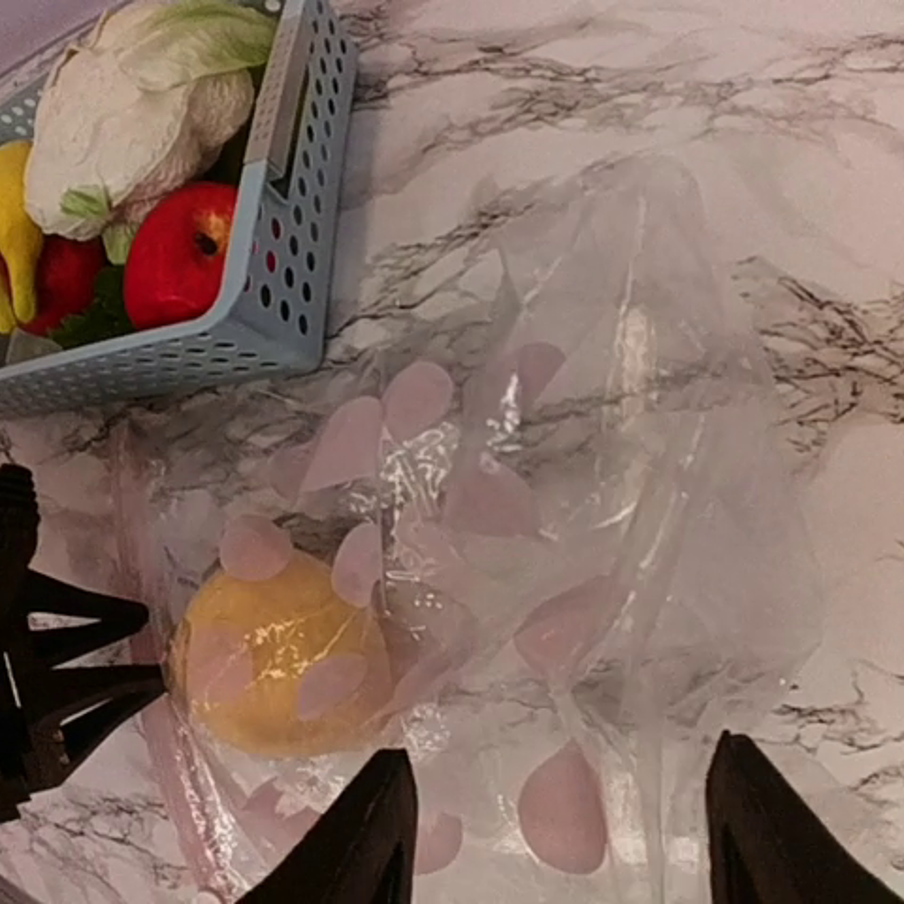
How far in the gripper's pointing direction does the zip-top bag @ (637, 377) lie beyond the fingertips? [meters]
0.173
